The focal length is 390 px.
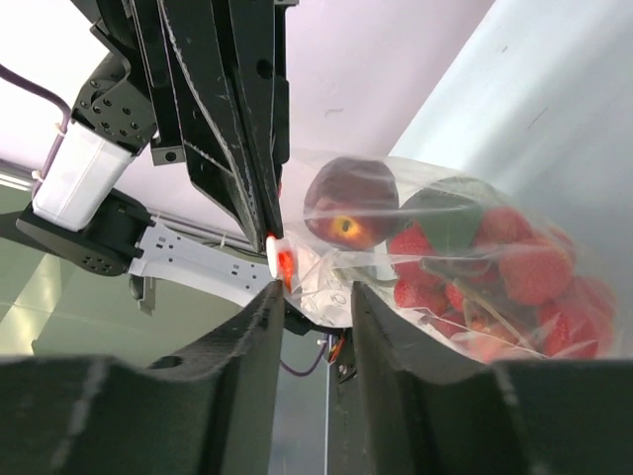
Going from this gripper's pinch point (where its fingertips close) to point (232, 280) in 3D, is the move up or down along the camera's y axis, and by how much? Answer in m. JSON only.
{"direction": "down", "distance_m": 0.041}

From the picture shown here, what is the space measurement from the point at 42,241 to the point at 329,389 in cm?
44.7

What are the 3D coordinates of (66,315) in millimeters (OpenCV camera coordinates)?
(-874, 258, 1316)

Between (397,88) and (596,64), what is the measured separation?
369 mm

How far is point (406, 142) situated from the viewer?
0.646 m

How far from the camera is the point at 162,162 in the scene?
0.739ft

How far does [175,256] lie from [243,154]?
15.24 inches

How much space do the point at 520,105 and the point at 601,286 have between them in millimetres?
221

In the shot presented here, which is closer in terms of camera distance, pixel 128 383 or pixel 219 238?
pixel 128 383

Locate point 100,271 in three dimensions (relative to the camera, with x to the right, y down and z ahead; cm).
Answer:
(-28.3, 4.1, 49.2)

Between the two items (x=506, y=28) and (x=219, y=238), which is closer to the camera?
(x=506, y=28)

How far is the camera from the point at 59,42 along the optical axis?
61.2cm

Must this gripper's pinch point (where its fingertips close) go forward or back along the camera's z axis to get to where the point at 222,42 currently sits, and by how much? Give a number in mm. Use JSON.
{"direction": "forward", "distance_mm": 24}

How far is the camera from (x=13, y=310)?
1237 millimetres

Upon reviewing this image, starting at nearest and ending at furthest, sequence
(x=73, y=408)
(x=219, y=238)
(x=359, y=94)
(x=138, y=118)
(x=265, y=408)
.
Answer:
(x=73, y=408) → (x=265, y=408) → (x=138, y=118) → (x=359, y=94) → (x=219, y=238)

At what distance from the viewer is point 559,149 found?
0.335 m

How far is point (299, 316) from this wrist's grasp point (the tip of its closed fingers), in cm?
45.1

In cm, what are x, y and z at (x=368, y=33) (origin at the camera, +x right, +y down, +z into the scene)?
(7.4, -32.2, 59.9)

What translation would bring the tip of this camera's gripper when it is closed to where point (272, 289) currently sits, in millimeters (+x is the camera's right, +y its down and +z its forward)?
(-15, 0, -20)

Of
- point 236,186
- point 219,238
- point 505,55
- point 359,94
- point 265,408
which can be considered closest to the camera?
point 265,408

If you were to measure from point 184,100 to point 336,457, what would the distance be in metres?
0.506

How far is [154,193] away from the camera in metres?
0.859

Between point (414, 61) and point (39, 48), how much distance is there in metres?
0.612

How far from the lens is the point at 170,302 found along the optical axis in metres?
1.290

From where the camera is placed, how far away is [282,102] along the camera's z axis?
20.0 centimetres

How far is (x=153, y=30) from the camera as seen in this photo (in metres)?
0.182

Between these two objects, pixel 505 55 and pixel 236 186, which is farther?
pixel 505 55
